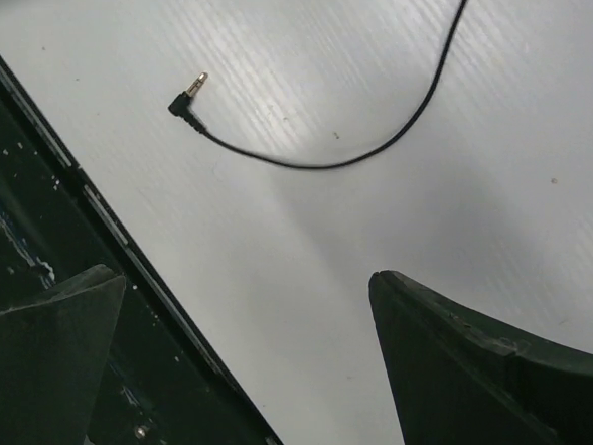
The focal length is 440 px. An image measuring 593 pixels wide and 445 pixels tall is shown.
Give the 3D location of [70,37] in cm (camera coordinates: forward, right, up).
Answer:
(24.3, -13.4, 11.0)

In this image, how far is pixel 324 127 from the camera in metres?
0.23

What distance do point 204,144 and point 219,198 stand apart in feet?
0.11

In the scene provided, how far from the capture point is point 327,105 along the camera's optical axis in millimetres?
223

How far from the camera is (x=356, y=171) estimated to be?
229 mm

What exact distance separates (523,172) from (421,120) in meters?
0.05

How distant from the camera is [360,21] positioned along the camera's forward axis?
208 mm

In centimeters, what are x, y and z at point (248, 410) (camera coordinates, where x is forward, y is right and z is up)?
(29.4, -3.3, -12.8)

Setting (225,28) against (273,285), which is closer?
(225,28)

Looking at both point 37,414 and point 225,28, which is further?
point 225,28

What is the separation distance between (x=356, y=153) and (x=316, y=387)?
0.15m

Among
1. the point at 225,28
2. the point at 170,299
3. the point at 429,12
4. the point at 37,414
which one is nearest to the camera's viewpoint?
the point at 37,414

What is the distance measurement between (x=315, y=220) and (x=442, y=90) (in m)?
0.09

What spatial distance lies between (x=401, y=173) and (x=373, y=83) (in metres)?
0.05

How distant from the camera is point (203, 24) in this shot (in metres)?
0.22

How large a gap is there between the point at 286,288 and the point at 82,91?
17.3 cm

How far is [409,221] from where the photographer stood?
231mm

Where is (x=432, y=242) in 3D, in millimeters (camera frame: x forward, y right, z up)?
(232, 69, -10)

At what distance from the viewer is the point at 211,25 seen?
22.3cm

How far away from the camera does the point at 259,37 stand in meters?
0.22

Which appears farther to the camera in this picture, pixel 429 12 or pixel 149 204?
pixel 149 204

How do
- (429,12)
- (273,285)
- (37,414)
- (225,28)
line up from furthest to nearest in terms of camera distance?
(273,285) → (225,28) → (429,12) → (37,414)

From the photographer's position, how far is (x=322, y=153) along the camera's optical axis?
0.23 meters
